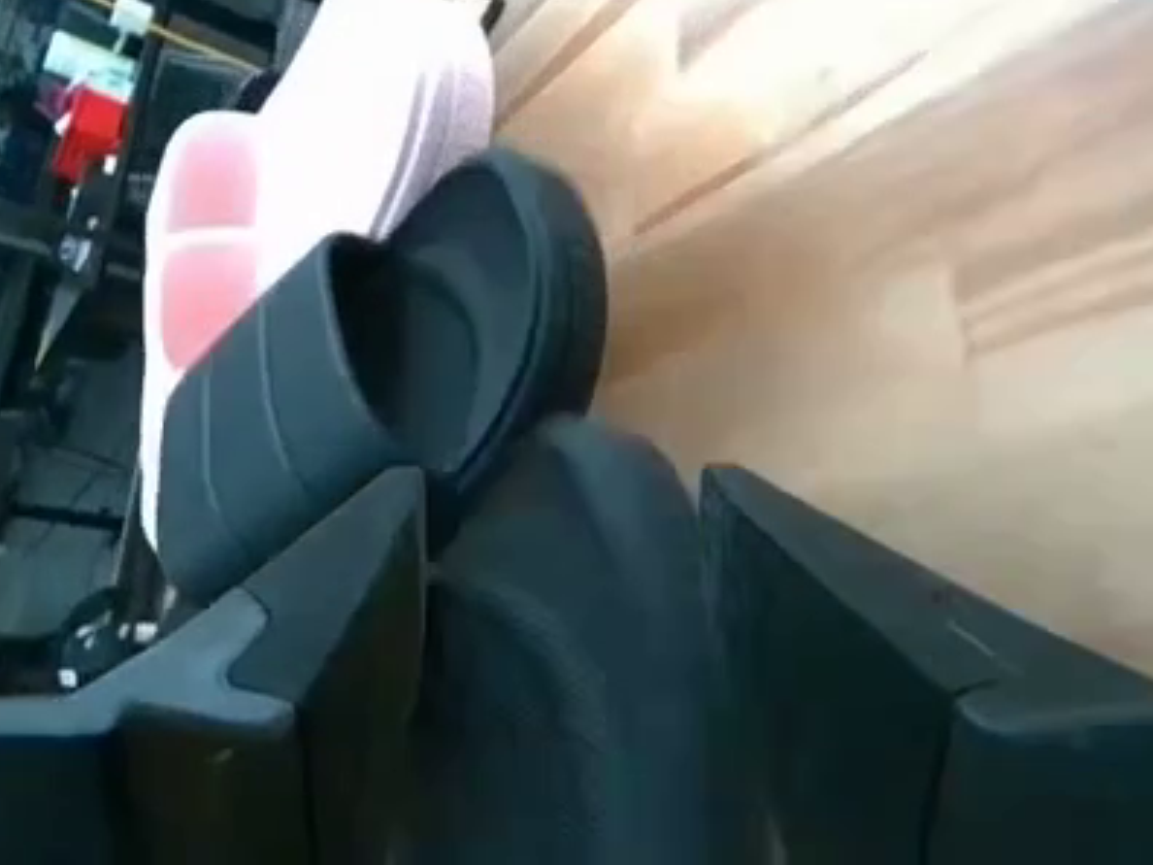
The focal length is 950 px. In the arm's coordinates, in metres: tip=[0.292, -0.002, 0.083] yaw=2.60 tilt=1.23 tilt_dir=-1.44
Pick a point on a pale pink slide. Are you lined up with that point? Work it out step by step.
Pale pink slide: at (301, 170)
Where the gripper would land if lowered vertically: (1091, 597)
Offset right in the image ~ -0.195 m
Offset up in the image ~ 0.183 m
Image right, in the arm's axes = (cos(yaw), sin(yaw)) = (cos(2.60), sin(2.60)) = (-0.857, 0.516)
Image up, in the arm's axes = (-sin(yaw), cos(yaw)) = (-0.516, -0.857)
Move = offset right * image right + offset up * image up = -0.195 * (-0.857, 0.516) + 0.183 * (-0.516, -0.857) = (0.073, -0.257) m
Target = tip + move = (0.292, -0.002) + (0.073, -0.257) = (0.365, -0.259) m
Length of the move = sqrt(0.073**2 + (-0.257)**2) = 0.267 m
Lined up (within 0.02 m)? 0.267 >= 0.02, so no
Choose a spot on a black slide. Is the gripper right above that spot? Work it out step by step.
Black slide: at (417, 342)
Where the gripper would land if lowered vertically: (1091, 597)
Offset right in the image ~ -0.105 m
Offset up in the image ~ 0.073 m
Image right, in the arm's axes = (cos(yaw), sin(yaw)) = (cos(2.60), sin(2.60)) = (-0.857, 0.516)
Image up, in the arm's axes = (-sin(yaw), cos(yaw)) = (-0.516, -0.857)
Move = offset right * image right + offset up * image up = -0.105 * (-0.857, 0.516) + 0.073 * (-0.516, -0.857) = (0.052, -0.117) m
Target = tip + move = (0.292, -0.002) + (0.052, -0.117) = (0.344, -0.119) m
Length of the move = sqrt(0.052**2 + (-0.117)**2) = 0.128 m
Lined up (within 0.02 m)? 0.128 >= 0.02, so no
